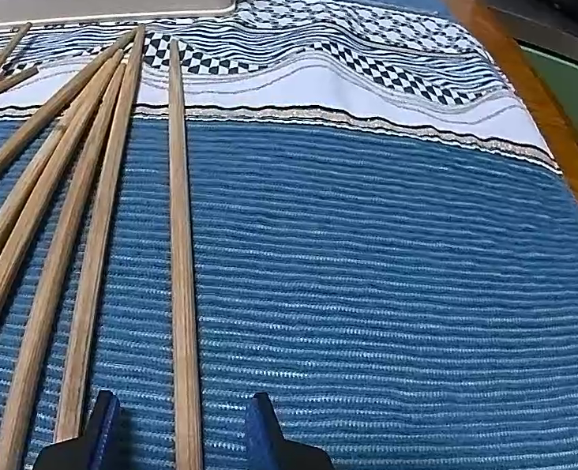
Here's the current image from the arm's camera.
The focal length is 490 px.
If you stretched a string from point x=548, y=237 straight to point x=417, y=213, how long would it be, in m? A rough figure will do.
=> It comes to 0.06 m.
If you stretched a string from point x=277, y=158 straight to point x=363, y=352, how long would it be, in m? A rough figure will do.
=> It comes to 0.09 m.
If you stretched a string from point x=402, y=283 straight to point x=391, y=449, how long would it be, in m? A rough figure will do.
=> It comes to 0.06 m.
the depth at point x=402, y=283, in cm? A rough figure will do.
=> Estimated at 17 cm.
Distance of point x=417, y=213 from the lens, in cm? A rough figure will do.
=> 19 cm.
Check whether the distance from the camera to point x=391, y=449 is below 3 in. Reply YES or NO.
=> NO.
